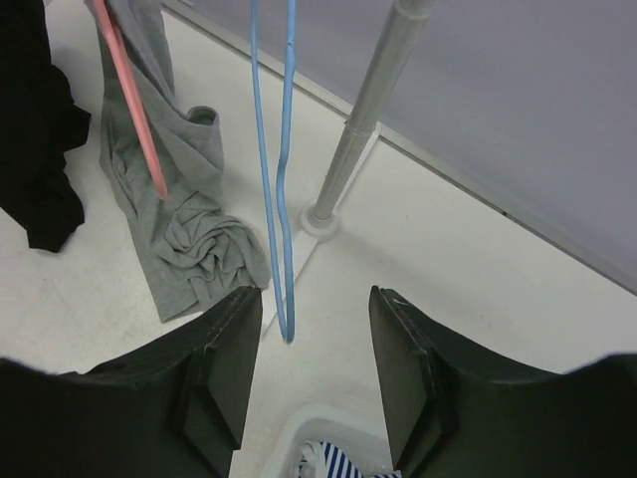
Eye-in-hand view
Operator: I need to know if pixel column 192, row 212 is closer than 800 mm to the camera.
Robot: Yes
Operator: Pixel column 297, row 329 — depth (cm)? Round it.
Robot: About 52 cm
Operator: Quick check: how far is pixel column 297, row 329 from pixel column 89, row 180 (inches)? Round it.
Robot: About 14 in
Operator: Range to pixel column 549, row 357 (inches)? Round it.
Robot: About 23 in
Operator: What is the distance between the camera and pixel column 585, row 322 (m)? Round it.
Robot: About 0.60 m
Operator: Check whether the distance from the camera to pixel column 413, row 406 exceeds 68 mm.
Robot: Yes
